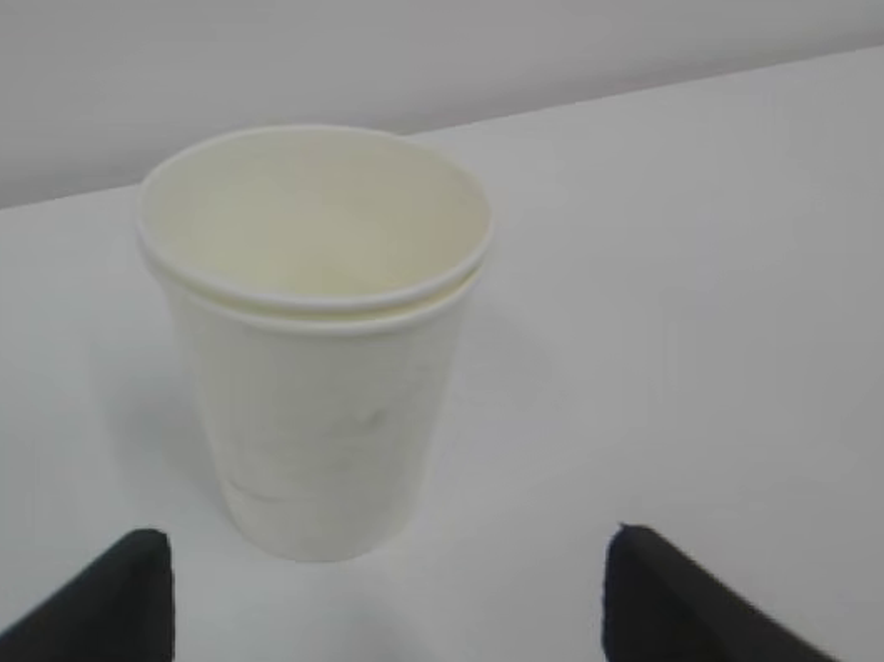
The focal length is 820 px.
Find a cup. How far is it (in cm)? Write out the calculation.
Location: (314, 254)
Edges: (282, 127), (409, 512)
Size in the image = sqrt((409 - 282)^2 + (512 - 127)^2) = 405 px
Real size: about 10.1 cm
Distance from the camera = focal length * real size / size in the image = 820 * 10.1 / 405 = 20.4 cm
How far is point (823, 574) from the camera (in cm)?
21.0
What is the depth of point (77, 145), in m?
0.35
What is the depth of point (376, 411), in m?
0.17
